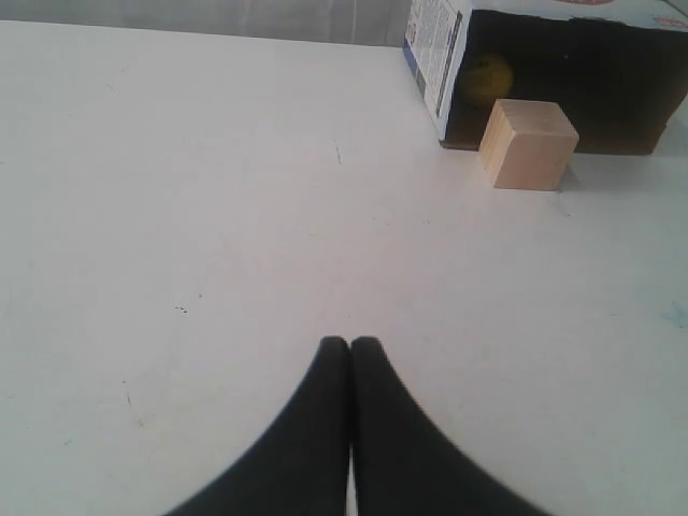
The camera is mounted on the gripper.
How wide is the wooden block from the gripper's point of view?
8.5 cm
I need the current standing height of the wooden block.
6.9 cm
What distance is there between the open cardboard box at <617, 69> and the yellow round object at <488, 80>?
12.4 cm
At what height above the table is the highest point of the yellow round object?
10.4 cm
